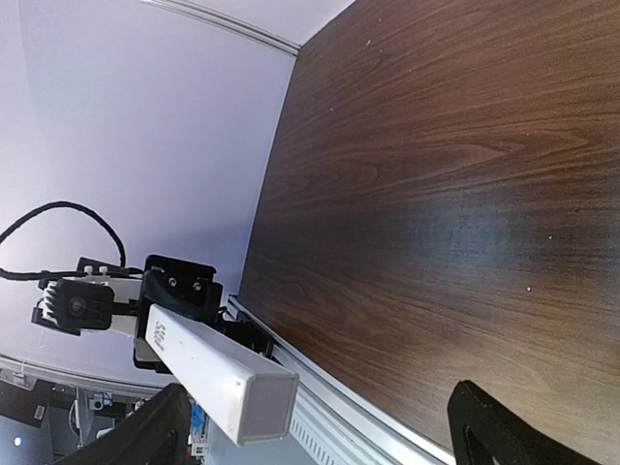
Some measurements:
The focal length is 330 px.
distance camera to the surface at column 513, row 291 (cm): 22
depth separation the surface at column 398, row 253 to the surface at column 257, row 247 (cm): 38
Euclidean distance the surface at column 59, row 201 to the surface at column 210, row 345 (cm): 73
